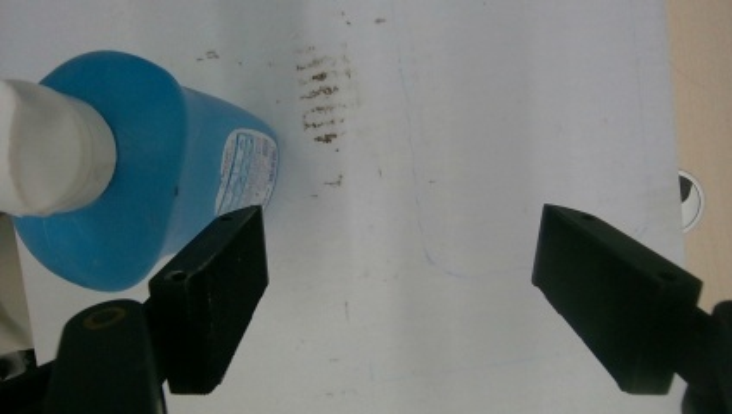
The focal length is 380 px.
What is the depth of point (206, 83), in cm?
27.2
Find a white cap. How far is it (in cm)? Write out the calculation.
Position in the image: (57, 140)
Opposite edges: (57, 94), (57, 211)
Apparent size = 211 - 94 = 117 px
Physical size ≈ 3.0 cm
Distance = focal length * physical size / apparent size = 380 * 3.0 / 117 = 9.7 cm
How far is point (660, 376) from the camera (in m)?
0.070
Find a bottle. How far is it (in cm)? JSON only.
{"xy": [135, 157], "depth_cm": 11.4}
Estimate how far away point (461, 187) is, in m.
0.280
